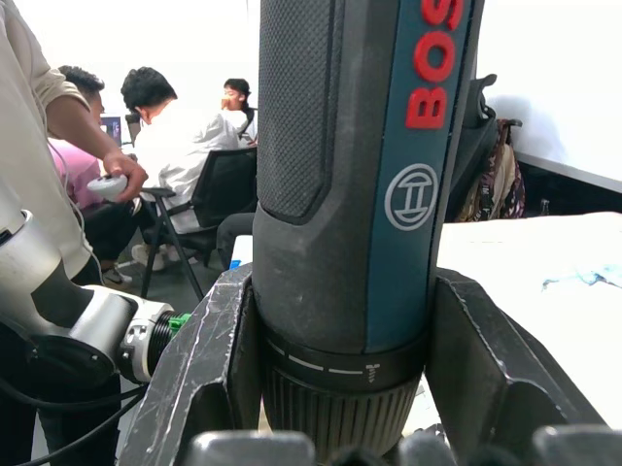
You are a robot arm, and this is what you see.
Input: Please verify whether the lens is less than 80 mm from point 367,242. (yes/no)
Output: yes
Input: Along the viewing direction, how far away is point 129,163?
Output: around 724 mm
Input: From where this photo was taken, how far away is point 557,240?
Output: around 679 mm
